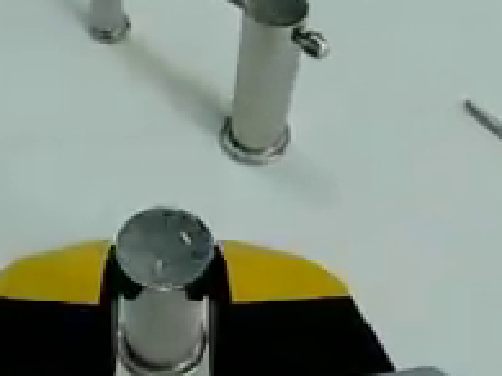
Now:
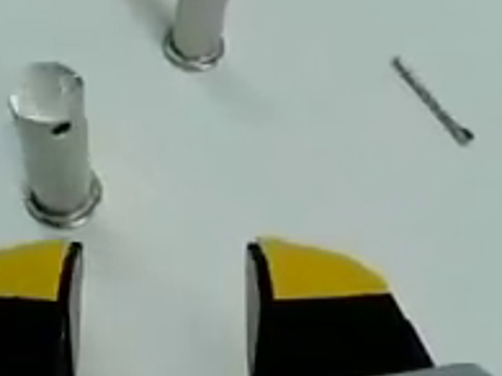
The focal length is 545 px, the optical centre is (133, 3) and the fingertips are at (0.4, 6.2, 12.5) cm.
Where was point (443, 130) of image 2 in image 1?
out of view
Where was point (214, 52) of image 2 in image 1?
[281, 140]
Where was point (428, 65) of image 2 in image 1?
[500, 102]
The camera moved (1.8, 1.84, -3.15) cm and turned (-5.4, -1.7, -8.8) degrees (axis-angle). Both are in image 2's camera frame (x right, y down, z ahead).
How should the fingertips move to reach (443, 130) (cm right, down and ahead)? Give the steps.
In image 1: out of view, so can't triangulate
Depth ≈ 20.2 cm
Right of the camera ≈ 13.3 cm
Down from the camera ≈ 5.5 cm
From the fingertips = (right, down, depth) - fingertips = (13.3, 5.5, 20.2) - (0.4, 6.2, 12.5) = (12.9, -0.7, 7.7) cm
Between the fingers? no
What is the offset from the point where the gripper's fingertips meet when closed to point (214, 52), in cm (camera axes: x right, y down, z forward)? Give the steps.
In image 1: (281, 140)
Lens distortion: small
With the camera's turn undone = (281, 140) rotated by (5.4, 1.7, 8.8) degrees = (277, 109)
Disparity in x = 277 - 214 = 63 px
Pixels from centre = 277 - 133 = 144 px
Depth = (focal length · move right - pixels from centre · move ahead) / disparity = (545 · 1.8 - 144 · (-3.15)) / 63 = (981 - (-453.6)) / 63 = 1434.6 / 63 = 22.8 cm
Right of the camera = (x - centre x) · depth / focal length = (214 - 133) · 22.8 / 545 = 3.4 cm
Down from the camera = (y - centre y) · depth / focal length = (52 - 3) · 22.8 / 545 = 2.0 cm
From the fingertips = (right, down, depth) - fingertips = (3.4, 2.0, 22.8) - (0.4, 6.2, 12.5) = (3.0, -4.2, 10.3) cm
Between the fingers? no
